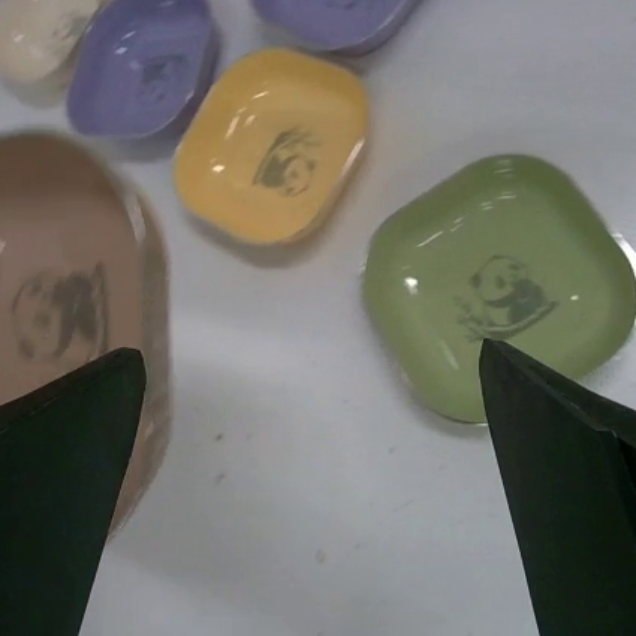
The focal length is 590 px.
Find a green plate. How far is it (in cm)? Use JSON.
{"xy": [503, 255], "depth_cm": 36.9}
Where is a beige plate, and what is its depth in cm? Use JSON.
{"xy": [51, 0], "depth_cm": 60.6}
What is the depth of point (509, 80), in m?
0.399
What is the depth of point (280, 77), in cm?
44.8
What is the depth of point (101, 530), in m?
0.121
